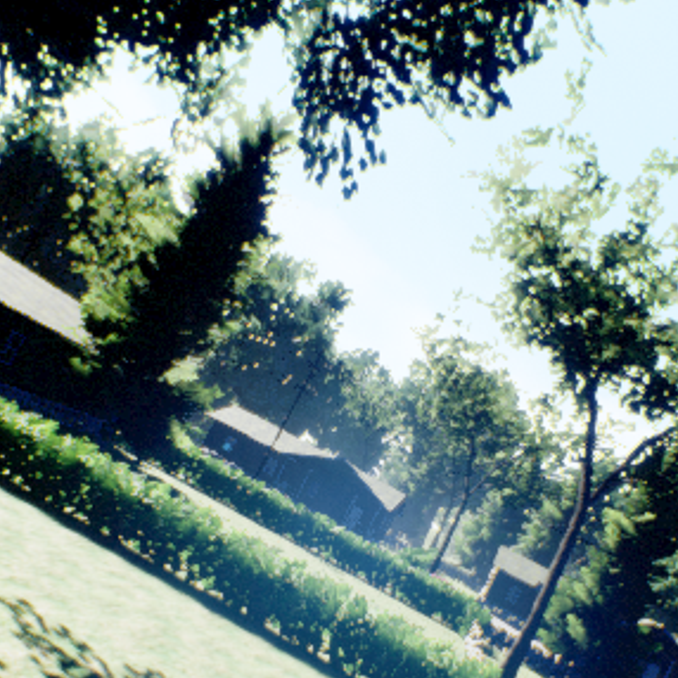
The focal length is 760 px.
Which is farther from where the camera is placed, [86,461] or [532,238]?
[532,238]

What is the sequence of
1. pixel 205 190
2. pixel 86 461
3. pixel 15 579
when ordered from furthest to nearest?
pixel 205 190 → pixel 86 461 → pixel 15 579

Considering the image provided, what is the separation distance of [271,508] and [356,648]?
88.8 ft

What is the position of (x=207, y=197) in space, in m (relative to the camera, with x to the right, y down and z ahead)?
(-6.71, -6.81, 41.12)

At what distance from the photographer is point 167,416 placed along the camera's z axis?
130 ft

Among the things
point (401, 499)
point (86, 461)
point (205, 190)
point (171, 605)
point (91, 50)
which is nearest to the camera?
point (171, 605)

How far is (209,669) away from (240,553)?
237 inches

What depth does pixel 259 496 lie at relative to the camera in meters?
45.7

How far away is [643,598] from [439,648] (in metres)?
28.4

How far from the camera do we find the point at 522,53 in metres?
14.3

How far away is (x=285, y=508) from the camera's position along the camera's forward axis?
148ft

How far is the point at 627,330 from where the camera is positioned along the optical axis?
29979mm

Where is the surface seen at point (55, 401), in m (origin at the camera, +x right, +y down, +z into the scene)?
(-15.24, 3.70, 41.41)

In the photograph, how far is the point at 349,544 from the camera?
43900mm

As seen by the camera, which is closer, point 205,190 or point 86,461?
point 86,461

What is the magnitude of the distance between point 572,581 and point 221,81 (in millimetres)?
33925

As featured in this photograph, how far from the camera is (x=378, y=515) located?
7347 centimetres

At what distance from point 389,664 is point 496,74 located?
1368 cm

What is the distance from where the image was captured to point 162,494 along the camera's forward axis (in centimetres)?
2122

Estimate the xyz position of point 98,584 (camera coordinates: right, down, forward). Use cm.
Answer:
(-515, 532, 1573)

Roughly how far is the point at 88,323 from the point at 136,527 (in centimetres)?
2048

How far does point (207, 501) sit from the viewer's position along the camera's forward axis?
42.2 m
